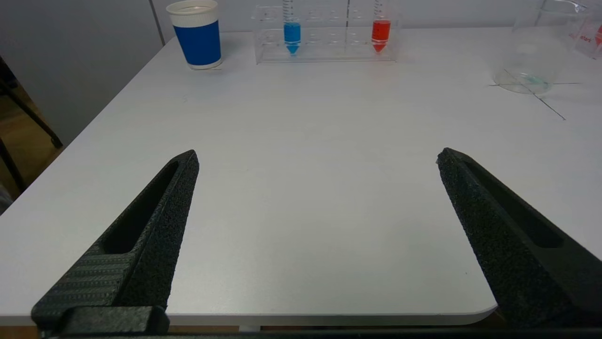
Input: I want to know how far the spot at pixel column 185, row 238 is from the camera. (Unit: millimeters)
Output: 260 mm.
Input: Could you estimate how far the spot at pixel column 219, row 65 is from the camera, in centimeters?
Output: 53.4 cm.
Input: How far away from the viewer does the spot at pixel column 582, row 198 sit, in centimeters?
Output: 27.8 cm.
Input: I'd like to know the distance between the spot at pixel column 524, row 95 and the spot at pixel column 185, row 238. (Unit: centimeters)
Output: 47.2 cm.
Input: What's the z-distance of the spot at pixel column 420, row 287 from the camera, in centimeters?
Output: 22.3 cm.
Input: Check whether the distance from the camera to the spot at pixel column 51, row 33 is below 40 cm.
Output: No.
